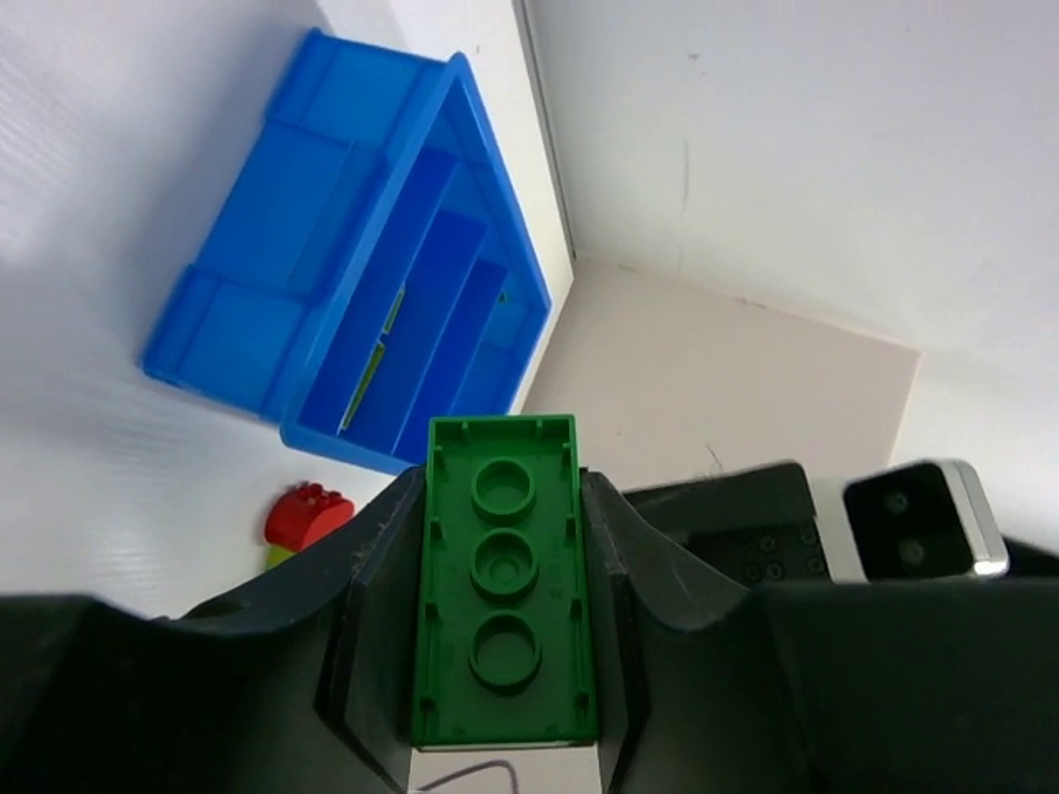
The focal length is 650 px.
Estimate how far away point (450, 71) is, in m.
0.297
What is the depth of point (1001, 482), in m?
1.388
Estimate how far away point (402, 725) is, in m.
0.106
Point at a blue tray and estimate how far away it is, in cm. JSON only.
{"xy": [351, 351], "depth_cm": 36.5}
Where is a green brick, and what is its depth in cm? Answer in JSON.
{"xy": [505, 677], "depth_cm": 10.9}
